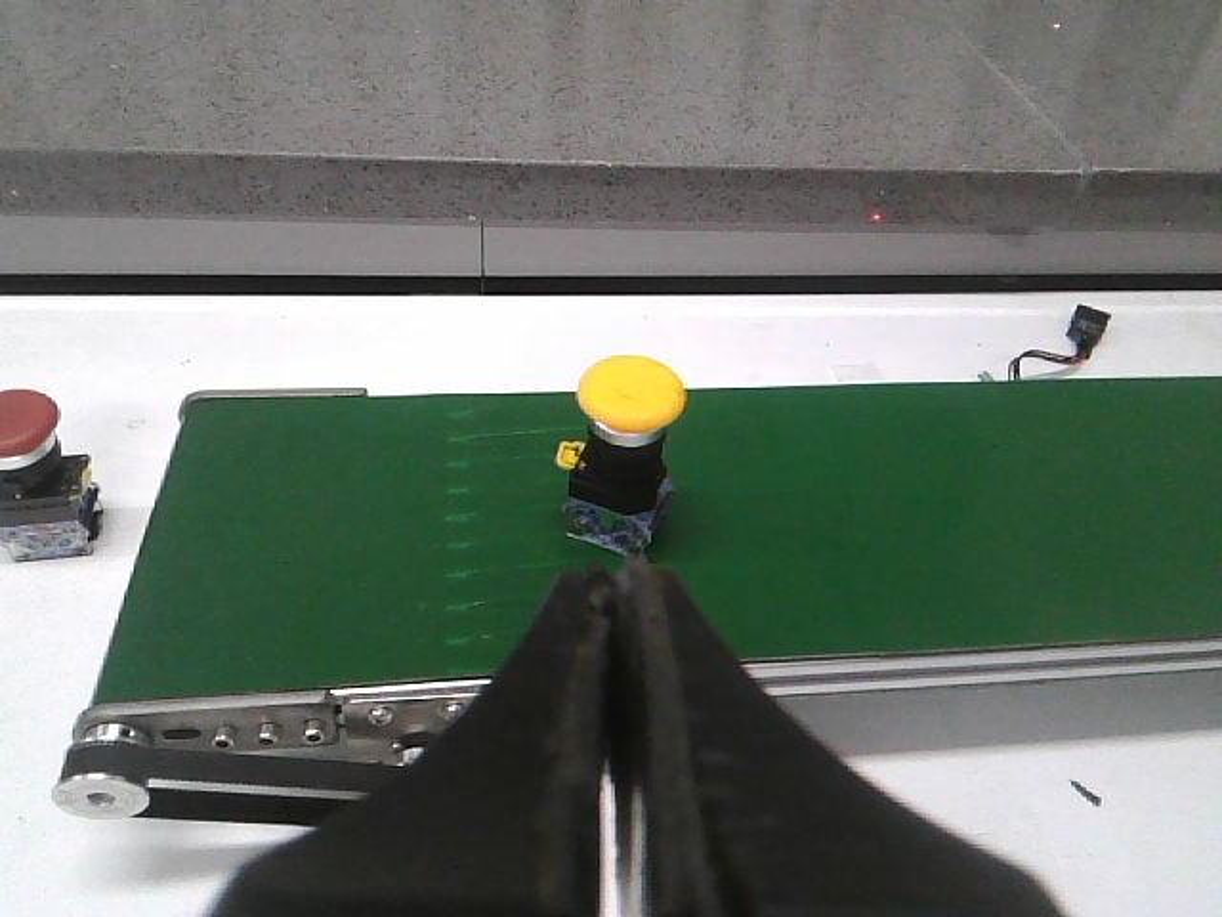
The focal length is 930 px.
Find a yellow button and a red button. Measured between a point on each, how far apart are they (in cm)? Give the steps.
Yellow button: pixel (625, 392), depth ≈ 32.8 cm
Red button: pixel (27, 411), depth ≈ 39.0 cm
Gap in the image plane ≈ 24.6 cm
Depth gap = 39.0 - 32.8 = 6.2 cm
Total distance = √(gap in the image plane² + depth gap²) = √(24.6² + 6.2²) = 25.4 cm
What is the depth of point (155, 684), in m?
0.309
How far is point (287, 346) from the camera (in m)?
0.550
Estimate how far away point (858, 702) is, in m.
0.404
